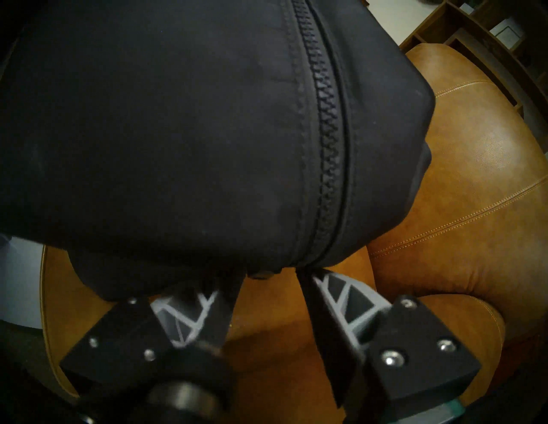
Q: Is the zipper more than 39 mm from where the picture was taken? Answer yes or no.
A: Yes
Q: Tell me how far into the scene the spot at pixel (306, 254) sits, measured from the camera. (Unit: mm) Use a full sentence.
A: The camera depth at the spot at pixel (306, 254) is 76 mm.
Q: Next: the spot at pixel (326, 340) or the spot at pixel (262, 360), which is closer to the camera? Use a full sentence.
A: For the spot at pixel (326, 340) versus the spot at pixel (262, 360), closer to the camera is the spot at pixel (326, 340).
